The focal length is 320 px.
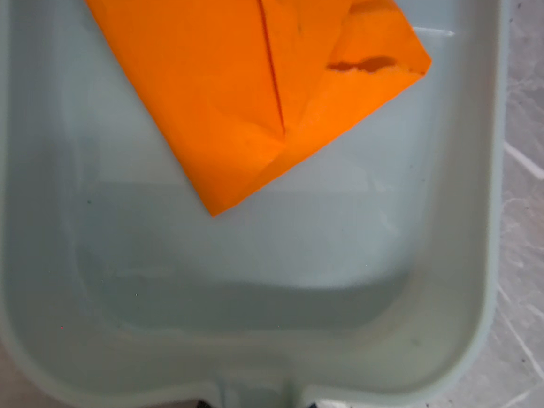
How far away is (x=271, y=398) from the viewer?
7.3cm

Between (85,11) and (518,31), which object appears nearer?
(85,11)

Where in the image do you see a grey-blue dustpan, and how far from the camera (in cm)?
(256, 282), 9.6 cm

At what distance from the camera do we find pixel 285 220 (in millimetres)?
97

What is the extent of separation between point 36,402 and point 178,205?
7.1 cm

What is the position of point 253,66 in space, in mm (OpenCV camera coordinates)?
(-5, -31, 79)

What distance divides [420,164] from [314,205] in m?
0.036

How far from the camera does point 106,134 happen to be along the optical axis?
3.43 inches

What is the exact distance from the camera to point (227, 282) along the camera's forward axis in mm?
95

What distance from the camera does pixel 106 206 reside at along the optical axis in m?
0.088

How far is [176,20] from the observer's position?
78 mm

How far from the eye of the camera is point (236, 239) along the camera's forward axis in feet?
0.312

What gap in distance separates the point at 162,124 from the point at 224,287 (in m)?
0.047

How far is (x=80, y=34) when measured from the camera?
0.276 feet

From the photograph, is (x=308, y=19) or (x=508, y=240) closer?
(x=308, y=19)

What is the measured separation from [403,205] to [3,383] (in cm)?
13.2

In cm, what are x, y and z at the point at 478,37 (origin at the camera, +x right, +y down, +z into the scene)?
(6.0, -4.5, 9.7)

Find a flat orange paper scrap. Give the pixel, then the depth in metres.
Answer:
(231, 63), 0.079 metres
